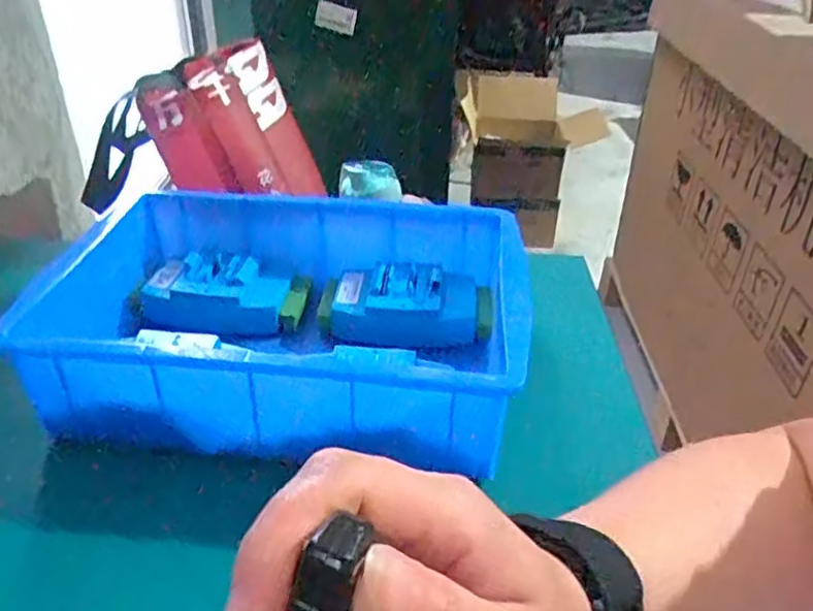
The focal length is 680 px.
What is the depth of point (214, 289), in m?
0.48
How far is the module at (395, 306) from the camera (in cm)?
50.4
